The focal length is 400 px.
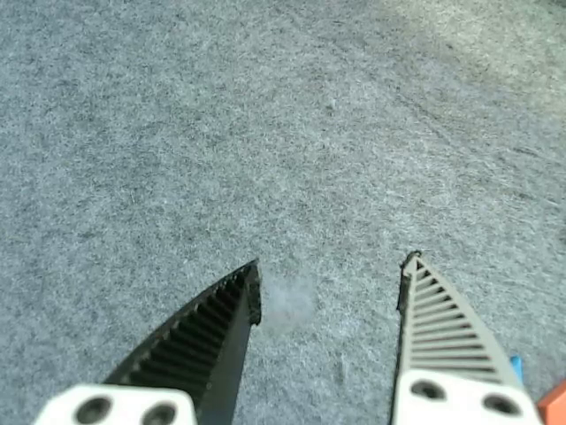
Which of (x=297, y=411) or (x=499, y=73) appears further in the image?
(x=499, y=73)

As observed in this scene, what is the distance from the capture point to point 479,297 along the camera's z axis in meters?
0.186

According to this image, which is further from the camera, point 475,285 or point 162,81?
point 162,81

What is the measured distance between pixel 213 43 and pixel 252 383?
0.630ft

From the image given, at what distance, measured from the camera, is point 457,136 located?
217 millimetres

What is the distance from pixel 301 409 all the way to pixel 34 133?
0.201 m

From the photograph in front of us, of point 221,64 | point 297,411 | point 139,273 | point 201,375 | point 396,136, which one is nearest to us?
point 201,375

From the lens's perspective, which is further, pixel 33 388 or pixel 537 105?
pixel 537 105

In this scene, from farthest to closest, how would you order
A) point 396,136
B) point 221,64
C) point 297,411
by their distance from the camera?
point 221,64
point 396,136
point 297,411

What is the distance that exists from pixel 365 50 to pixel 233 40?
8.0cm

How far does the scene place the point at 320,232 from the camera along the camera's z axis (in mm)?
198

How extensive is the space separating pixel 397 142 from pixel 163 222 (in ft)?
0.429

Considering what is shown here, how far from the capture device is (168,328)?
0.095m

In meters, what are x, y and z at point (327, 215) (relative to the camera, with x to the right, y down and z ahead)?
(0.023, 0.002, 0.202)

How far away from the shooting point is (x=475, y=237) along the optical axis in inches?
7.71

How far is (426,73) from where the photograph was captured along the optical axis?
23.3cm

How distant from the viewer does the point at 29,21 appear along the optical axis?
9.95 inches

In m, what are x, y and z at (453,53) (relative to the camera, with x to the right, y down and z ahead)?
(0.101, -0.094, 0.238)

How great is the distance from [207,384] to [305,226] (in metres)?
0.123

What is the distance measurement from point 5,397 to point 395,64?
259 millimetres

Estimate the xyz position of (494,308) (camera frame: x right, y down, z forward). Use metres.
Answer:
(0.097, 0.044, 0.184)

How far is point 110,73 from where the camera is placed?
0.778ft

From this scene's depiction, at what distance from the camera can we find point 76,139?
0.725ft
